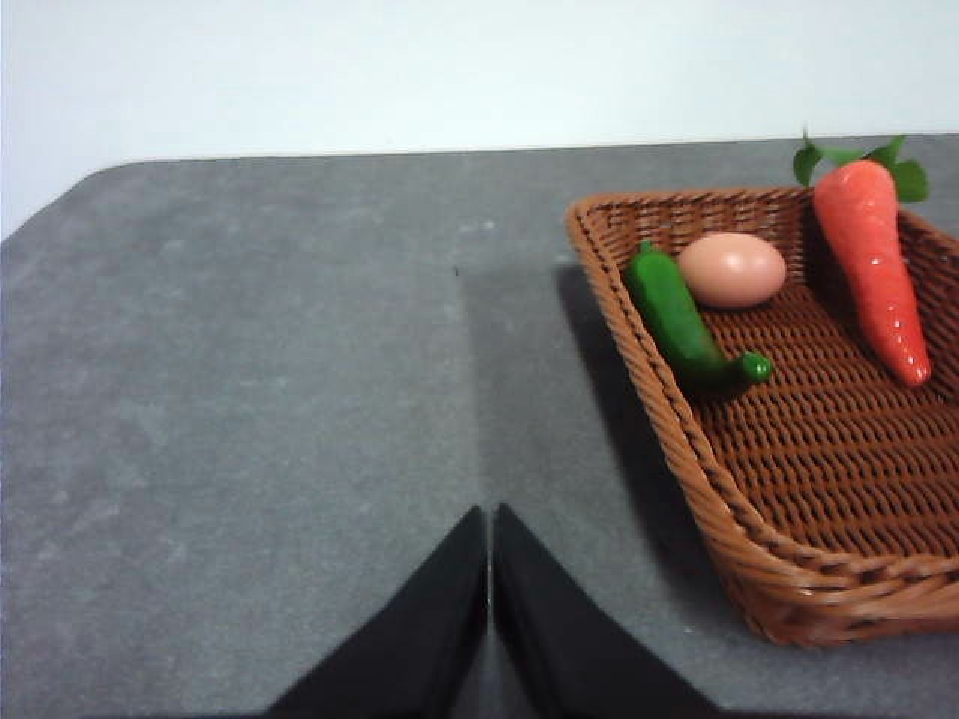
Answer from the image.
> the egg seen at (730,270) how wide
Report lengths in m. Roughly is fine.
about 0.06 m
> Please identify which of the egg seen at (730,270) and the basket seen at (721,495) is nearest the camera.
the basket
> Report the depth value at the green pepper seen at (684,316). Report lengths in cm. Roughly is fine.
about 34 cm
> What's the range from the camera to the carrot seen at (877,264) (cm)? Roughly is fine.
about 36 cm
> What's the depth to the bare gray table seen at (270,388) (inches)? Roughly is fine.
about 14 in
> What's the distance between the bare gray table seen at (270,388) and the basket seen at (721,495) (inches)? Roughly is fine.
about 10 in
